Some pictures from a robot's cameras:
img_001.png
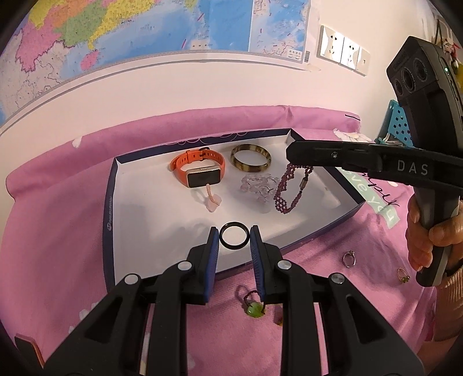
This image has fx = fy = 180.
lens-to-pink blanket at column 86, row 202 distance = 17.9 cm
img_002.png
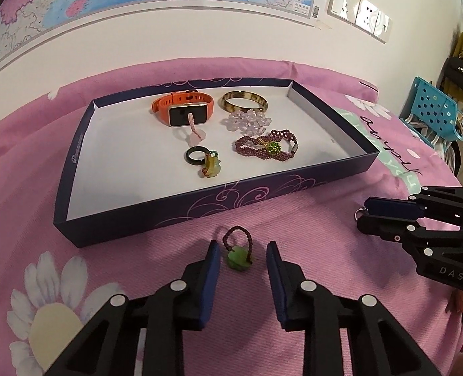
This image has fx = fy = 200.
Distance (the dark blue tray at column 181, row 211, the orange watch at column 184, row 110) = 12.1 cm
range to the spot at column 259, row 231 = 14.0 cm
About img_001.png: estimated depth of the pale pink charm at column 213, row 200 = 19.8 cm
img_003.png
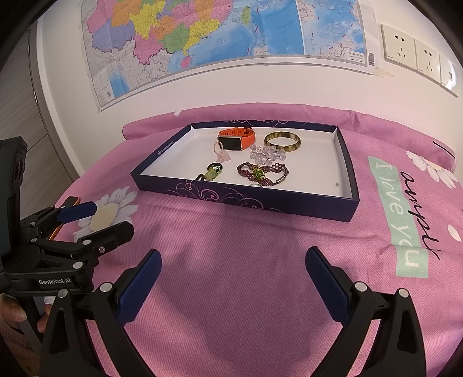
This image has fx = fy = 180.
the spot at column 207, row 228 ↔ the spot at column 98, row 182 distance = 31.3 cm
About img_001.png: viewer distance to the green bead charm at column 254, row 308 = 12.2 cm
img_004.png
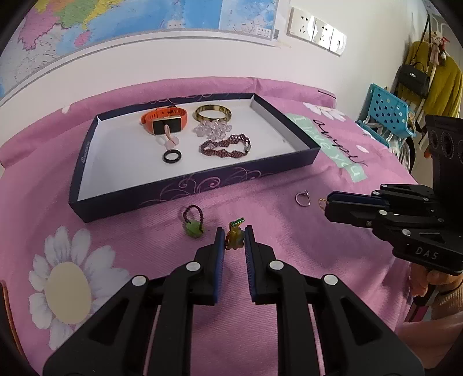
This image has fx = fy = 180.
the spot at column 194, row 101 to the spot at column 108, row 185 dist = 20.1 cm
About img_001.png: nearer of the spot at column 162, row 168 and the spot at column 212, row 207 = the spot at column 212, row 207
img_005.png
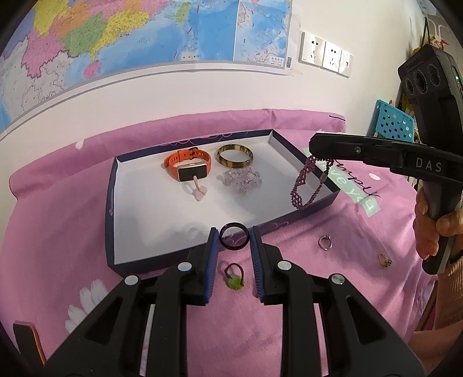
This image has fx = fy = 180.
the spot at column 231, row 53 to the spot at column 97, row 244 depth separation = 12.6 cm
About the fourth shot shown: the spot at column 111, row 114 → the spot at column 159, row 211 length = 20.1 cm
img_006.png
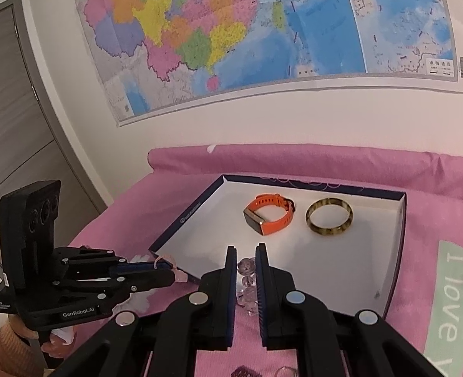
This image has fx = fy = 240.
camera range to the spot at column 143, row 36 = 44.0 cm
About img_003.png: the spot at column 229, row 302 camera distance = 12.2 cm
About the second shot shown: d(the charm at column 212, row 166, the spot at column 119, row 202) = 7.9 cm
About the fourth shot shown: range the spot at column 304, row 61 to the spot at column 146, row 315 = 57.8 cm
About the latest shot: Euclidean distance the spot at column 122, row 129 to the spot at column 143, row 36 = 40.5 cm
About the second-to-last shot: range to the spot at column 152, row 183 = 23.9 cm
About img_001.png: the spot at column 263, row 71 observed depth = 29.4 cm
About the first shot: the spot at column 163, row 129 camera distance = 28.1 cm
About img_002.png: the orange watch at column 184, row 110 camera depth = 19.9 cm
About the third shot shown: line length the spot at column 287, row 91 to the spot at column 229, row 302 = 38.4 cm
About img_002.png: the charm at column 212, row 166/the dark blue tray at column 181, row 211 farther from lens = the charm
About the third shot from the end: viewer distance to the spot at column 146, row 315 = 5.3 cm
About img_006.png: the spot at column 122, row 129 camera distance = 77.1 cm
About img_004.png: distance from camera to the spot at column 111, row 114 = 22.3 cm
